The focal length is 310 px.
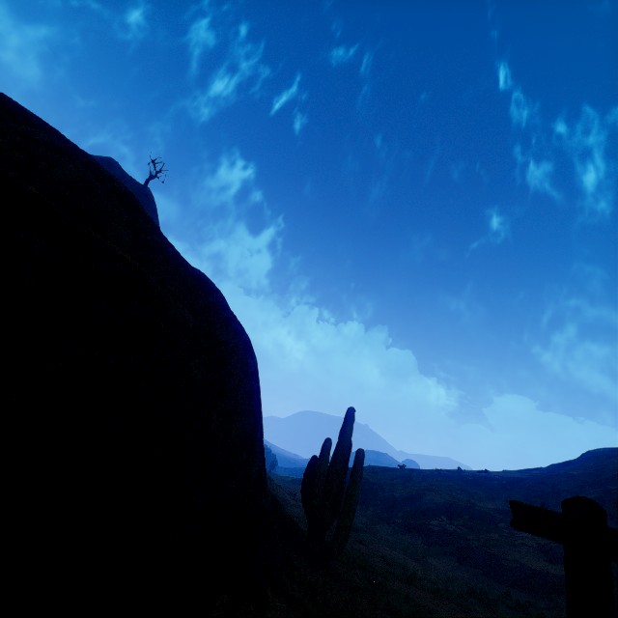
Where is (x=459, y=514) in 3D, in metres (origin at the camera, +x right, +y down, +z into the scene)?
(11.27, 15.40, 23.19)

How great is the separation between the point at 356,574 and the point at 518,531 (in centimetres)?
1756

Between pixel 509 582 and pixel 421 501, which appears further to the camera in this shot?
pixel 421 501

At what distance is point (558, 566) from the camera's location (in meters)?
15.0

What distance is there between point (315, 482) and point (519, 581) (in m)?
13.5

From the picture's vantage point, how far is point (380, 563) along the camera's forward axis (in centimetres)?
1140

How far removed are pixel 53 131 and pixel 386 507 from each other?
3099cm

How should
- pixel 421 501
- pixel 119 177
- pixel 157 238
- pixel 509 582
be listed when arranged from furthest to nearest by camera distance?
pixel 119 177, pixel 421 501, pixel 509 582, pixel 157 238

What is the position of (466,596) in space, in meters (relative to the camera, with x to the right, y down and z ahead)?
(5.44, 9.91, 10.66)

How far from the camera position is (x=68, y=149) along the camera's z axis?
22.0 feet

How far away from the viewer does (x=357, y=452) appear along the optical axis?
9.02 metres

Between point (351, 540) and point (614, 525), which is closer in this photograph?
point (351, 540)

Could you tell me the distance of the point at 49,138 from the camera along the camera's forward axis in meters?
6.31

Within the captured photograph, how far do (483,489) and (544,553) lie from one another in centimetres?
1752

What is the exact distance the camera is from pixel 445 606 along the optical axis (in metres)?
8.73

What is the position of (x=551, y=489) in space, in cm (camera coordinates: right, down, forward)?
(2293, 1700, 2917)

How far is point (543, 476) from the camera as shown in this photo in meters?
32.6

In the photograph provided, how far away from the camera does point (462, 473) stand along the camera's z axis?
3594 centimetres

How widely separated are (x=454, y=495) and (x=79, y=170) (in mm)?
33819

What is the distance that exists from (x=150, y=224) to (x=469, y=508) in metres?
28.4

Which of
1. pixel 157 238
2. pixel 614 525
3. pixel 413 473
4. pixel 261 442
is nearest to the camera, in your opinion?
pixel 261 442

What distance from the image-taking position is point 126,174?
2936 centimetres

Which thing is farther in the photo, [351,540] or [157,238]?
[351,540]
